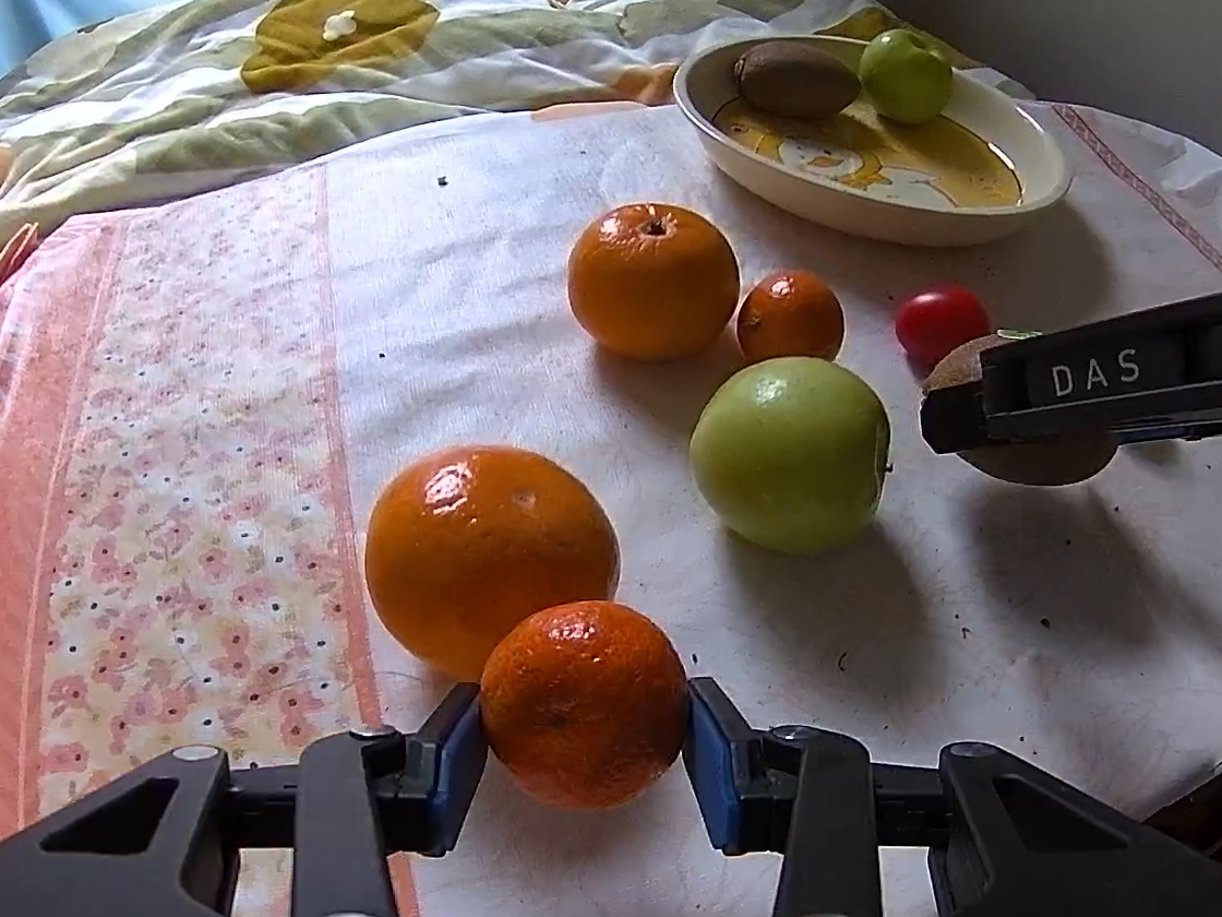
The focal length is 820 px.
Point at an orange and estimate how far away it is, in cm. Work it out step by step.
Pixel: (584, 702)
Endpoints: (480, 704), (687, 704)
Apparent span = 687 − 480 = 207 px
True span ≈ 3.5 cm
Depth = focal length × true span ÷ apparent span = 820 × 3.5 ÷ 207 = 13.9 cm
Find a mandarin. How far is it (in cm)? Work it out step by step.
Pixel: (480, 539)
Endpoints: (376, 614), (582, 484)
Apparent span = √((582 − 376)² + (614 − 484)²) = 244 px
True span ≈ 5.7 cm
Depth = focal length × true span ÷ apparent span = 820 × 5.7 ÷ 244 = 19.2 cm
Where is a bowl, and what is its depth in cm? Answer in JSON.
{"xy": [959, 179], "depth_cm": 35.5}
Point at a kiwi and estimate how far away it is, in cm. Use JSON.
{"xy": [783, 76], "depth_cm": 36.2}
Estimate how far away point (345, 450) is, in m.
0.26
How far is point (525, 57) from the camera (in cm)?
79.2
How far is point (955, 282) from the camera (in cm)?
31.3
